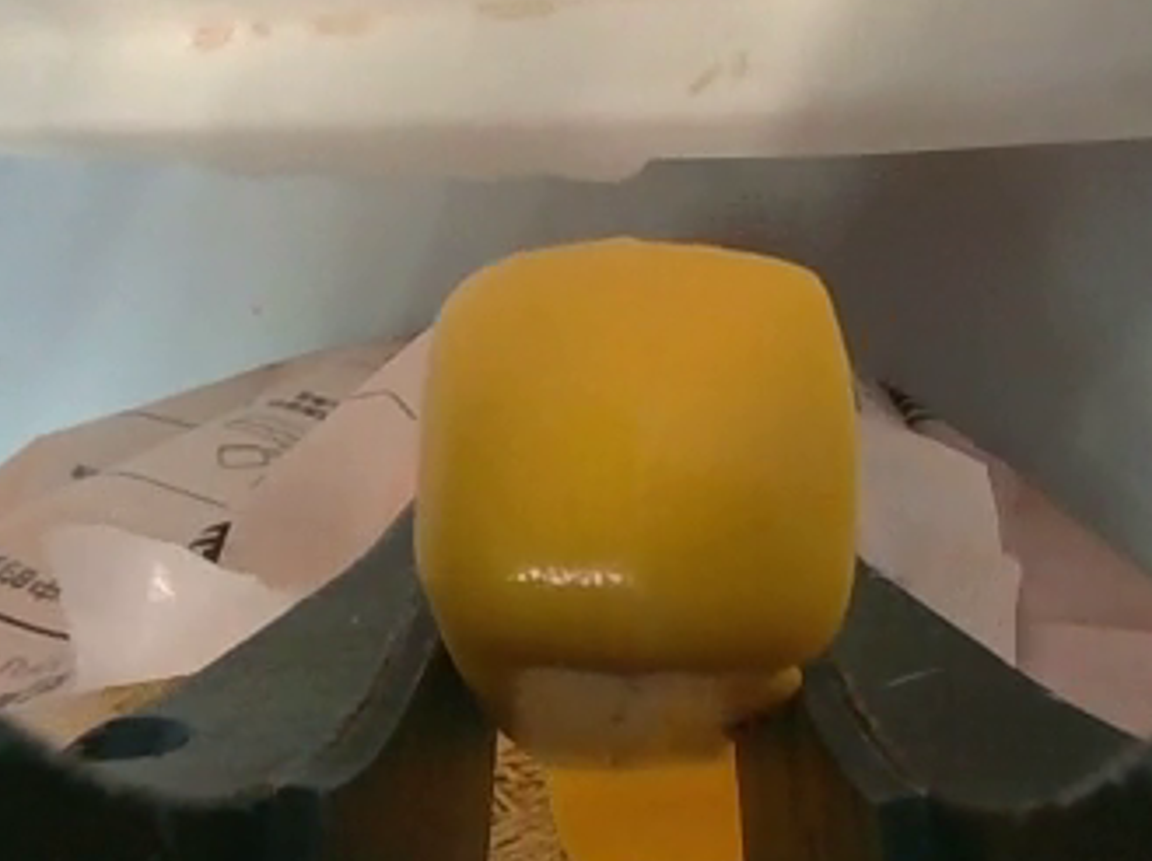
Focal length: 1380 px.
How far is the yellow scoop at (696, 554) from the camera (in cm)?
9.1
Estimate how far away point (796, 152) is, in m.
0.220
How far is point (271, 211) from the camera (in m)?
0.417
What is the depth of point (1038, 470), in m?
0.291
